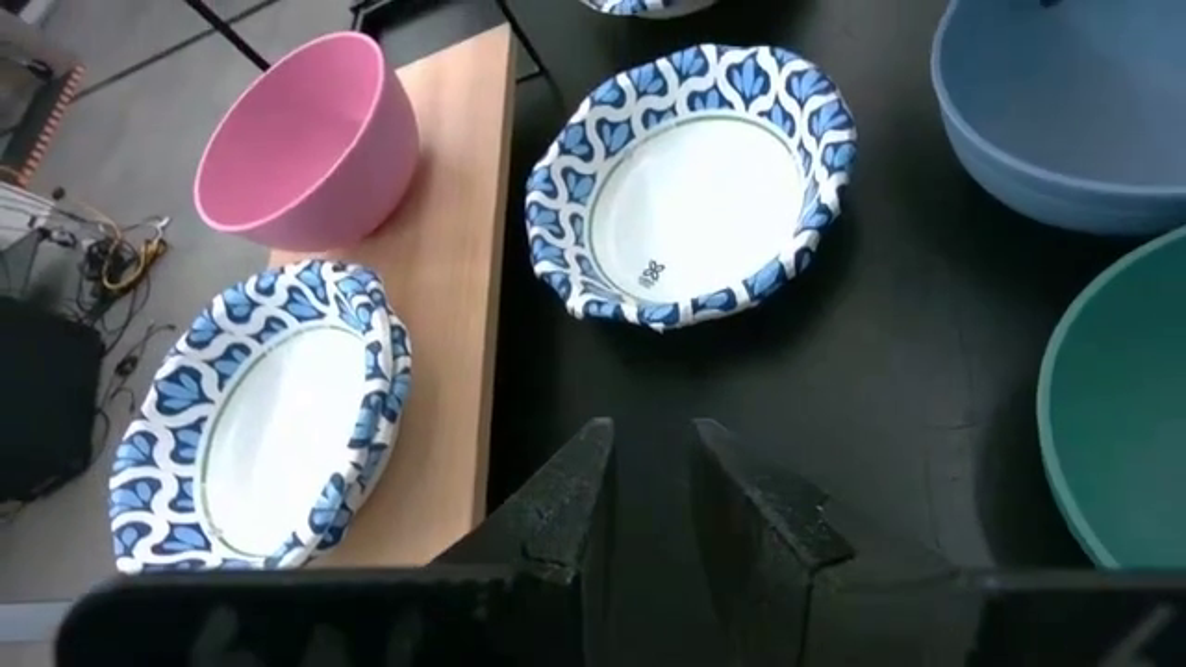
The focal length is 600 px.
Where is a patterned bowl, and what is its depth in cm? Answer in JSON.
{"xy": [690, 175], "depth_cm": 36.4}
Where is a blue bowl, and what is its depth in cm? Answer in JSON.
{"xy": [1057, 73], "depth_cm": 29.2}
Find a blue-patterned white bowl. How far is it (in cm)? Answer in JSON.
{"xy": [310, 304], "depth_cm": 33.8}
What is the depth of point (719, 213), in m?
0.346
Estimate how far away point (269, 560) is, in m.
0.248
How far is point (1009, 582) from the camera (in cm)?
3.5
